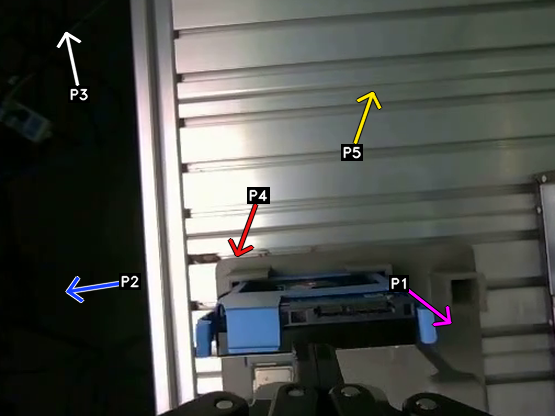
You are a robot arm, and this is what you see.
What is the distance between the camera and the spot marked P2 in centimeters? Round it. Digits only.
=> 122
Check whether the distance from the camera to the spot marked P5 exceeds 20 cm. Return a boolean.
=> True
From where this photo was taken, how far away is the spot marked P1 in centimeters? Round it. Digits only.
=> 36
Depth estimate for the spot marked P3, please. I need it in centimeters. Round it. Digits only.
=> 124
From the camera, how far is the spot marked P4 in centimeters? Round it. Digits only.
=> 38
